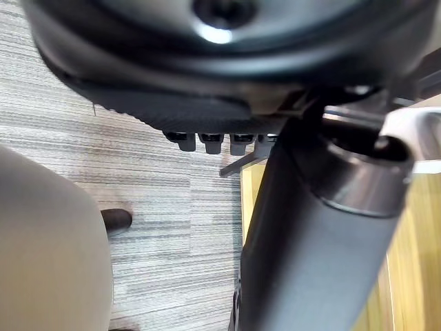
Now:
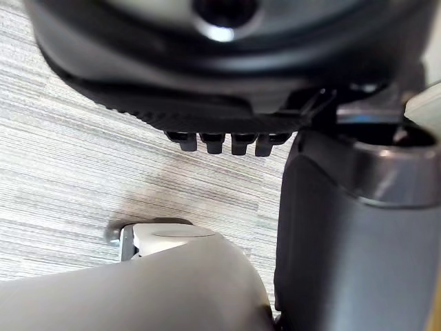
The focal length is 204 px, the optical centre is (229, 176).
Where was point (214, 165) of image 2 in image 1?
[138, 153]
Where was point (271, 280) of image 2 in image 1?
[212, 243]
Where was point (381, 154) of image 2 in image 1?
moved
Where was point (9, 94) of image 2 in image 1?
out of view
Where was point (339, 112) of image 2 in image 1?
moved
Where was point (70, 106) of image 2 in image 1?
out of view
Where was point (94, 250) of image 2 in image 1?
hidden
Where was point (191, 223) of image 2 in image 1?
[126, 210]
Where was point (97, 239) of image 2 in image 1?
hidden
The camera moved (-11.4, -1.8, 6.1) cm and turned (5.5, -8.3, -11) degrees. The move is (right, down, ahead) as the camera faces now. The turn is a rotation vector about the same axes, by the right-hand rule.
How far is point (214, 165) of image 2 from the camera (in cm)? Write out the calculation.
Same point in image 1: (138, 153)
Lens distortion: small
Without the rotation = (138, 153) rotated by (-5.5, 8.3, 11) degrees = (176, 160)
Parallax in x = 176 - 214 = -38 px
Pixels from centre = 176 - 229 = -53 px
Depth = (focal length * move right - pixels from centre * move ahead) / parallax = (204 * (-11.4) - (-53) * 6.1) / (-38) = (-2325.6 - (-323.3)) / (-38) = -2002.3 / (-38) = 52.7 cm
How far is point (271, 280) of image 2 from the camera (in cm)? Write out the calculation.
Same point in image 1: (212, 243)
Lens distortion: small
Without the rotation = (212, 243) rotated by (-5.5, 8.3, 11) degrees = (227, 263)
Parallax in x = 227 - 271 = -44 px
Pixels from centre = 227 - 229 = -2 px
Depth = (focal length * move right - pixels from centre * move ahead) / parallax = (204 * (-11.4) - (-2) * 6.1) / (-44) = (-2325.6 - (-12.2)) / (-44) = -2313.4 / (-44) = 52.6 cm
